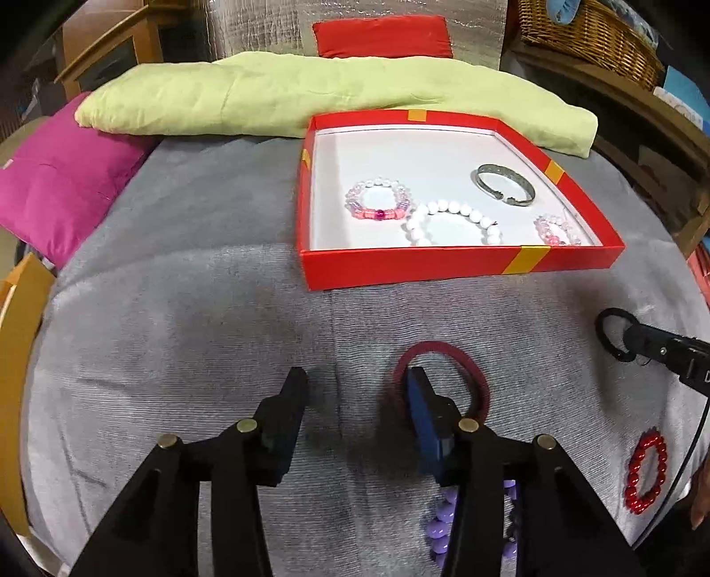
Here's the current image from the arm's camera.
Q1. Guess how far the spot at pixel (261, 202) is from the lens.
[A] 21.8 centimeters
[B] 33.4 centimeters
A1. [A]

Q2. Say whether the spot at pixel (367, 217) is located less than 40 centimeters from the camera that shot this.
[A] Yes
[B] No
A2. [A]

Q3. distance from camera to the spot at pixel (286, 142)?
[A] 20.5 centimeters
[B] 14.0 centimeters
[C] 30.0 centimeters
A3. [C]

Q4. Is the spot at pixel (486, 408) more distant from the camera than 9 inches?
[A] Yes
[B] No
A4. [B]

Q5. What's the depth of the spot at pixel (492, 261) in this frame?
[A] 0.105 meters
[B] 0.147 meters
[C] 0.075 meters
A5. [B]

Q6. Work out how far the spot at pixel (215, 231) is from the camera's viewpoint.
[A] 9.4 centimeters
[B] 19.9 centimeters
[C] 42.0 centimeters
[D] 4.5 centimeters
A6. [B]

